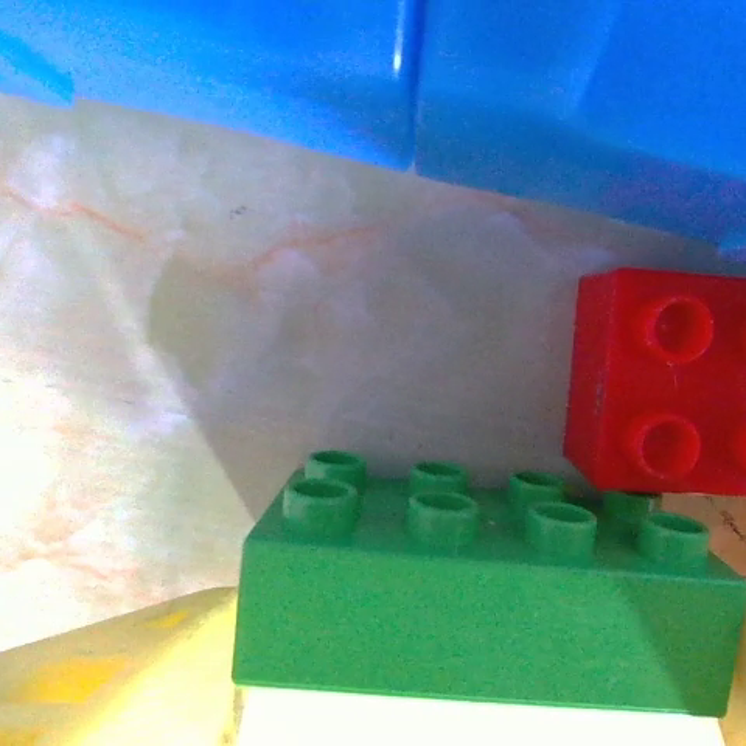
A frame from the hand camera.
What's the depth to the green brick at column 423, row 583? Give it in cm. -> about 7.3 centimetres
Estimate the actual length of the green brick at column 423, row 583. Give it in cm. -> about 6.3 centimetres
